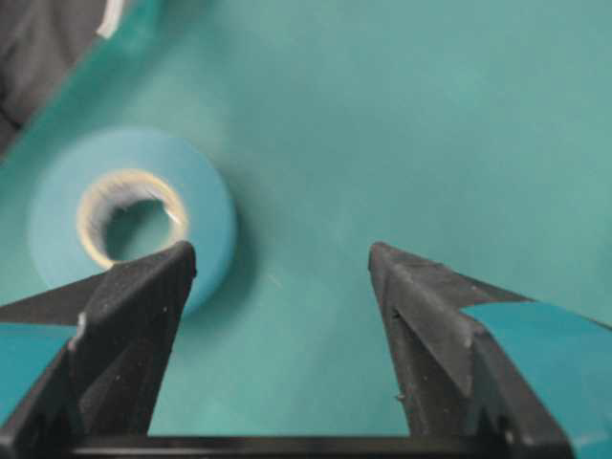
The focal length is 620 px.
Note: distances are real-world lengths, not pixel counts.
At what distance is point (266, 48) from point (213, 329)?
0.121 meters

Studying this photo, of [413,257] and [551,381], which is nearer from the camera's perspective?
[551,381]

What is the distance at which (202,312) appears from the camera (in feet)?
0.763

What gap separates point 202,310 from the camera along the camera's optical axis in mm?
233

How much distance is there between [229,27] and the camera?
26.6cm

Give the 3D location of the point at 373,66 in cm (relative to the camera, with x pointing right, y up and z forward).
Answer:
(3.0, 7.3, 26.4)

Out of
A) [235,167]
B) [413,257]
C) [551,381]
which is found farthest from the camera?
[235,167]

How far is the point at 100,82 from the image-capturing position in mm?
251

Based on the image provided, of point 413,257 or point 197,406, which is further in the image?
point 197,406

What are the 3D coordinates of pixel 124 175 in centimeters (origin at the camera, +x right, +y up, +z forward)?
(-6.5, 2.3, 22.7)

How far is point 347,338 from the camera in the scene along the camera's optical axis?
231 millimetres

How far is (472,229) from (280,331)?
3.36 inches

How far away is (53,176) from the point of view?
22.5 centimetres

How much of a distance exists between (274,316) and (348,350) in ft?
0.099

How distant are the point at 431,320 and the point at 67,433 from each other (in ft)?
0.197

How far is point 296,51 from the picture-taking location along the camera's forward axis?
0.264 meters

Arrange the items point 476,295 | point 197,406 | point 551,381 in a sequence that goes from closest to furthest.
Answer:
1. point 551,381
2. point 476,295
3. point 197,406

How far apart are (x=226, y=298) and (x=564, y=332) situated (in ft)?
0.524

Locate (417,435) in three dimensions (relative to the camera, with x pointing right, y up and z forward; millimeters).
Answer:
(22, -37, 117)

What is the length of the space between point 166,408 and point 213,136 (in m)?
0.107

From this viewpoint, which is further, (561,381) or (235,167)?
(235,167)

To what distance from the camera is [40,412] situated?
3.11 inches

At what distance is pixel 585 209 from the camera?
249 millimetres
